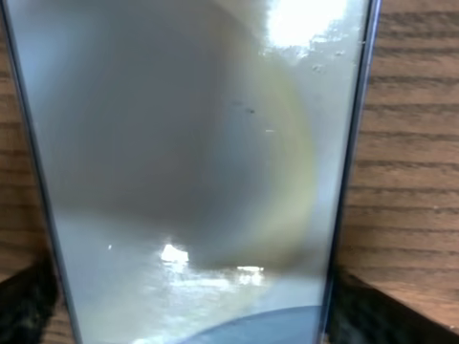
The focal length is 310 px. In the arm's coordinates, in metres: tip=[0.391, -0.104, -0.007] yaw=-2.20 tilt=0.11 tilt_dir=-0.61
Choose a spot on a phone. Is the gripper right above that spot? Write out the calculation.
Phone: pixel (192, 96)
Going straight down, the gripper lands at: (187, 282)
Gap right in the picture ≈ 0.001 m
Gap up in the picture ≈ 0.056 m
Picture right, in the arm's axes = (cos(yaw), sin(yaw)) = (cos(-2.20), sin(-2.20)) = (-0.589, -0.808)
Picture up, in the arm's axes = (-sin(yaw), cos(yaw)) = (0.808, -0.589)
Move = gap right × picture right + gap up × picture up = 0.001 × (-0.589, -0.808) + 0.056 × (0.808, -0.589) = (0.045, -0.034) m
Goal = tip + move = (0.391, -0.104) + (0.045, -0.034) = (0.436, -0.138) m
Length of the move = √(0.045² + (-0.034)²) = 0.056 m
Lined up (within 0.02 m)? 0.056 ≥ 0.02, so no
